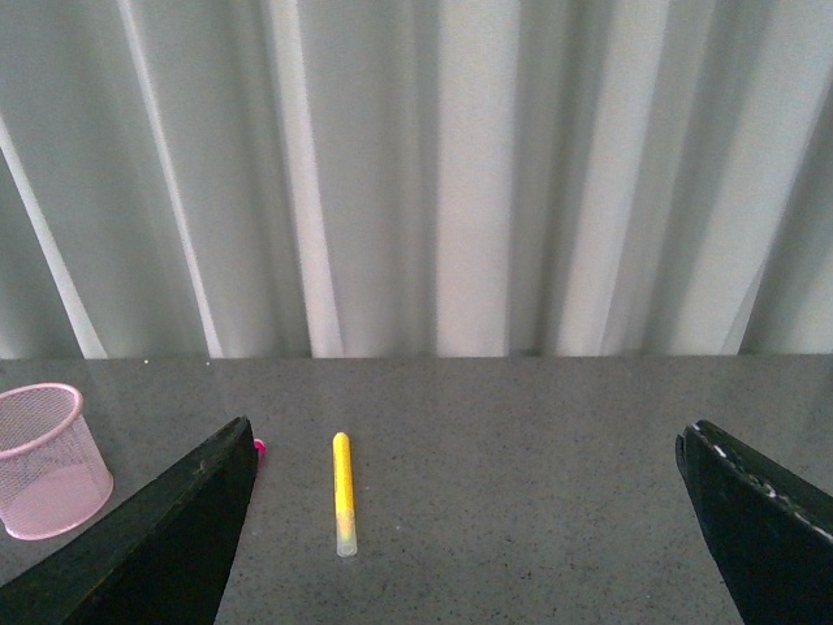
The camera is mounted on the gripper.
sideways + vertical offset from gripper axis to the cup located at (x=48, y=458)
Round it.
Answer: left by 0.29 m; down by 0.22 m
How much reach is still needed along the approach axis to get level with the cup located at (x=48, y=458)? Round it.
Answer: 0.21 m
